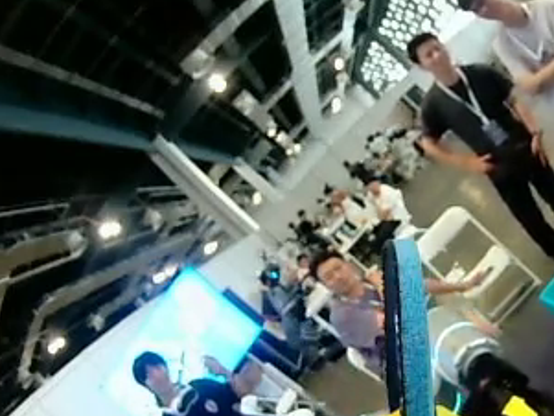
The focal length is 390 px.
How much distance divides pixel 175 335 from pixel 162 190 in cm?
432.9

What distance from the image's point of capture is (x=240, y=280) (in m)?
5.815

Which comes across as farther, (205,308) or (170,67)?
(170,67)

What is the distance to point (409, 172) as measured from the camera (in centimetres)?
649.1

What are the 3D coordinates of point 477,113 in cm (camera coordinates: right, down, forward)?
(99.7, -52.7, 178.4)

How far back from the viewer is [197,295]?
242.5 centimetres

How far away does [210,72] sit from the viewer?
5.231 meters

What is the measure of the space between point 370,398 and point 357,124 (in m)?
4.923

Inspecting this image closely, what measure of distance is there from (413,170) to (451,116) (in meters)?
4.852

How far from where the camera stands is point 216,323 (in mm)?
2399

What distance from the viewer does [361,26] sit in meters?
6.524

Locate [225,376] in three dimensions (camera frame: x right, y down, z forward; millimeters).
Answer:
(-380, 1007, 2267)

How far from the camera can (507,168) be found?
1808mm

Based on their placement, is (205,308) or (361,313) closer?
(361,313)

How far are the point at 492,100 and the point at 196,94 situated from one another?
4.342 meters

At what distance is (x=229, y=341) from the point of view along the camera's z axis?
93.75 inches

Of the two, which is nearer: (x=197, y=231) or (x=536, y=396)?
(x=536, y=396)
